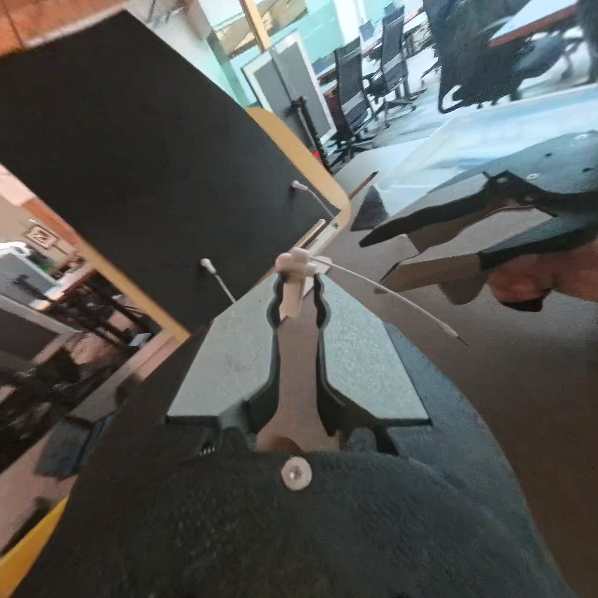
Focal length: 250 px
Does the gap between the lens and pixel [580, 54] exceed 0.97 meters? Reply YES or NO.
YES

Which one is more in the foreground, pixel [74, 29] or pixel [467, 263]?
pixel [467, 263]

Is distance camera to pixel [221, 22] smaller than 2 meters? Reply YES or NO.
NO

